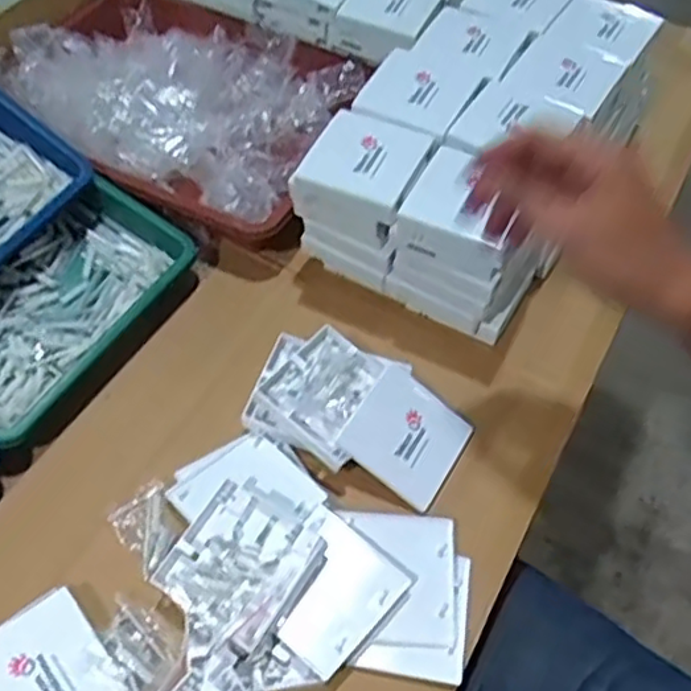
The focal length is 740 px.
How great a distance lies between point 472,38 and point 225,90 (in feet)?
0.848

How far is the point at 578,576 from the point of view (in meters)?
1.234

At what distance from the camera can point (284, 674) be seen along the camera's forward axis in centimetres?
46.9

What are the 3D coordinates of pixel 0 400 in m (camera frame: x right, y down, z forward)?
(-0.269, 0.043, 0.573)

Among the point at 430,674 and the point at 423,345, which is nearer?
the point at 430,674

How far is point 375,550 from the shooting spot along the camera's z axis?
51.1cm

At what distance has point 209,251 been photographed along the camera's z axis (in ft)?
2.261

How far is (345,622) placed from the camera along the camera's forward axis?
475 millimetres

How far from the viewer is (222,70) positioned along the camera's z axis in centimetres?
78.5

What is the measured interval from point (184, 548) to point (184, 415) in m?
0.206

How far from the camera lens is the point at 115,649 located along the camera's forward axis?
46.3 centimetres

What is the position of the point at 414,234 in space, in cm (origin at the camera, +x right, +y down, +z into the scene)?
(5.2, -8.5, 57.0)

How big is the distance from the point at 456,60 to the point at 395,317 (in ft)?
0.749

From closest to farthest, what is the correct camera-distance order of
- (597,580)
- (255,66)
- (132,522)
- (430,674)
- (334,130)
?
(430,674) → (132,522) → (334,130) → (255,66) → (597,580)

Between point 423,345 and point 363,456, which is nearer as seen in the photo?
point 363,456

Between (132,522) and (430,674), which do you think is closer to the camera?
(430,674)

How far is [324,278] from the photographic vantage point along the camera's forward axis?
67.3 centimetres

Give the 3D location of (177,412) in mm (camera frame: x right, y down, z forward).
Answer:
(-155, 62, 683)

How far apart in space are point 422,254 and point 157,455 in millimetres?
306

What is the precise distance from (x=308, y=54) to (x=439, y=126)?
243 millimetres

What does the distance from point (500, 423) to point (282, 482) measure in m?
0.179

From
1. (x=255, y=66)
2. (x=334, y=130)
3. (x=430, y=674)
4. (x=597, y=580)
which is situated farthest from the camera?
(x=597, y=580)

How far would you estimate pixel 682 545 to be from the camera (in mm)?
1277
